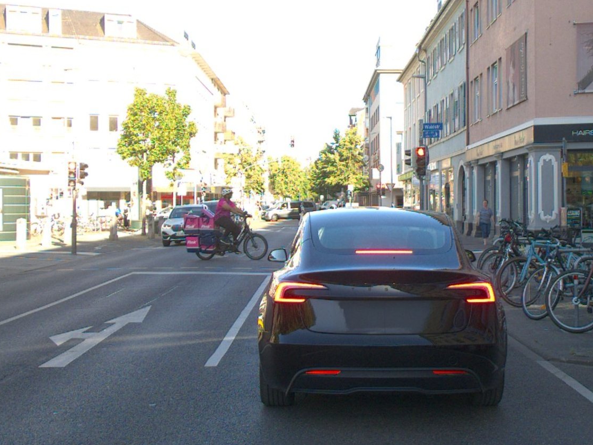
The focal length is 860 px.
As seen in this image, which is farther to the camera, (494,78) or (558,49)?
(494,78)

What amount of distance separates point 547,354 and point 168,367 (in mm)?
3772

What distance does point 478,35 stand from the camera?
37597 millimetres

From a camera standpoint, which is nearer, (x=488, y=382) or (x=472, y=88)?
(x=488, y=382)

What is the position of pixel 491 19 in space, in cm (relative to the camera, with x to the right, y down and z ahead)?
(788, -782, 3398)

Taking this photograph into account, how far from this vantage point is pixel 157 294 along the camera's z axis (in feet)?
48.4

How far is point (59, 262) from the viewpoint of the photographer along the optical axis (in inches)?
1014

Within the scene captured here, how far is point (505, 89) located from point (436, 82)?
1874 cm

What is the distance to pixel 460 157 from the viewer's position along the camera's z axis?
41.8 metres

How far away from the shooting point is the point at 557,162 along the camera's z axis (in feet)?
87.3

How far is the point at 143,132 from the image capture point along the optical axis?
44164 mm

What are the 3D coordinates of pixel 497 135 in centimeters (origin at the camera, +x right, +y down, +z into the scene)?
(772, -317, 3232)

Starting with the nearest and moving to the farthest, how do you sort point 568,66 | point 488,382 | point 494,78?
point 488,382 → point 568,66 → point 494,78

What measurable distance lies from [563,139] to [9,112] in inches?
2517

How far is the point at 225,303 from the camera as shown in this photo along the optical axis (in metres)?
13.3

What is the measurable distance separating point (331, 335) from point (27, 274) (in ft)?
56.1

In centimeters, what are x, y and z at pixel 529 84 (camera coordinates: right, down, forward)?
(771, -435, 2786)

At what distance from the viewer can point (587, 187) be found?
32.0 meters

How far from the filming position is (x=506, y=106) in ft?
103

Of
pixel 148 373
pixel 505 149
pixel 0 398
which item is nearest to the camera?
pixel 0 398

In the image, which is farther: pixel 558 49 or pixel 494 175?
pixel 494 175

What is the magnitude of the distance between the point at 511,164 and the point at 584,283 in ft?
74.0

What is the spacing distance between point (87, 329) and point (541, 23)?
20.5 m
